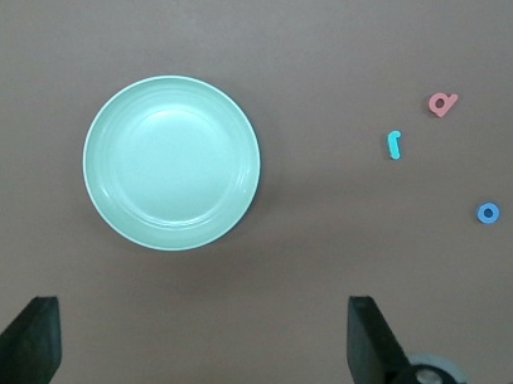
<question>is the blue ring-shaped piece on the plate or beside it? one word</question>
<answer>beside</answer>
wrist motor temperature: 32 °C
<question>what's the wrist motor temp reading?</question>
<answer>The wrist motor temperature reads 32 °C.</answer>
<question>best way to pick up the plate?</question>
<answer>grip it gently by the rim</answer>
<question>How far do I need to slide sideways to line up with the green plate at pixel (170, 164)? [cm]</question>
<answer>left by 6.5 centimeters</answer>
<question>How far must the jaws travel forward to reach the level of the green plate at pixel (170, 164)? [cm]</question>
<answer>39.9 centimeters</answer>
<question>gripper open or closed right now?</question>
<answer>open, jaws wide apart</answer>
